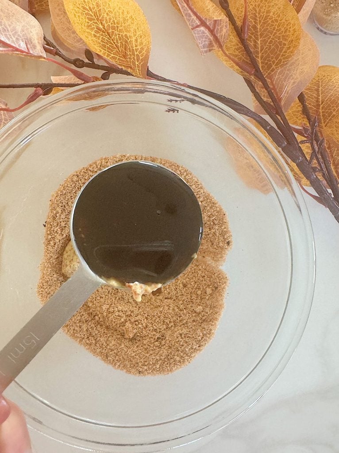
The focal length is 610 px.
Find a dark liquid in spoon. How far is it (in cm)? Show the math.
Position in the image: (137, 223)
Edge pixels: (74, 213), (201, 234)
Size in the image = sqrt((201 - 74)**2 + (234 - 213)**2) = 129 px
Real size ~ 4.3 cm
Distance = focal length * real size / size in the image = 610 * 4.3 / 129 = 20.3 cm
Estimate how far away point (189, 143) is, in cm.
22.5
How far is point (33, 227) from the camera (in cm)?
22.0
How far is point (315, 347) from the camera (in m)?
0.226
